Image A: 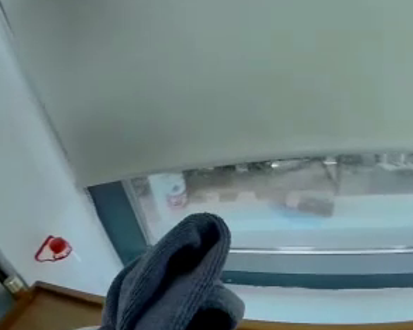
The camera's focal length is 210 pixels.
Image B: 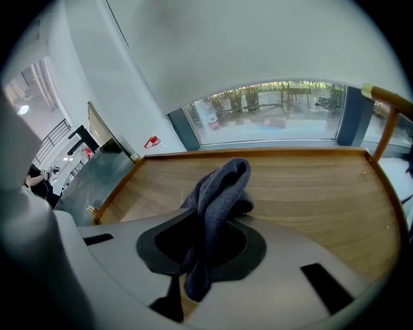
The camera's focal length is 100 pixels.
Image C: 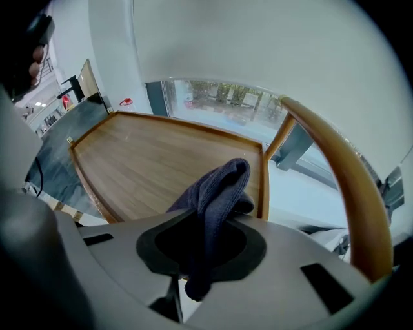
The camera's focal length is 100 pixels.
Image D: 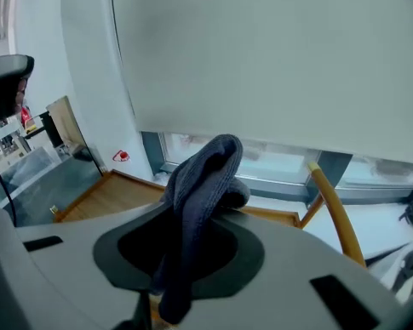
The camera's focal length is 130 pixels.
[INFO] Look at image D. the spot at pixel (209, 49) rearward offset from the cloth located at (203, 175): 6.8 inches.
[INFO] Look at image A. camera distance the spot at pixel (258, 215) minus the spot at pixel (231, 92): 17.0 inches.
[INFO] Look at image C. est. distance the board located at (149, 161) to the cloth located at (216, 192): 6.5 inches.
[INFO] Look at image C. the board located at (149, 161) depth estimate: 7.5 inches.
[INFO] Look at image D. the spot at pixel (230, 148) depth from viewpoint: 4.2 inches.
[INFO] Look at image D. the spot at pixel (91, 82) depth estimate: 11.3 inches.
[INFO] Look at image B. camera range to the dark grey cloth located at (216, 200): 3.5 inches.
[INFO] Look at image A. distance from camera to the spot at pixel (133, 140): 13.3 inches.
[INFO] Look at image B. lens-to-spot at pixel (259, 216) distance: 3.9 inches.
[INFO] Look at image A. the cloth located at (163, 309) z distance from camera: 2.8 inches.
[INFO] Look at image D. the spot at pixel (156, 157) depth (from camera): 29.5 inches.
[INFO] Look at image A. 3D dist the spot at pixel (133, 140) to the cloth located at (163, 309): 11.9 inches.
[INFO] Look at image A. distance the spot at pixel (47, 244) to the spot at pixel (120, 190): 10.0 inches.
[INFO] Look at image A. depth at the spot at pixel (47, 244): 11.9 inches.
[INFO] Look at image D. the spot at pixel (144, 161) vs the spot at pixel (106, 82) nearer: The spot at pixel (106, 82).
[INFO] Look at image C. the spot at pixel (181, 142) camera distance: 9.1 inches.
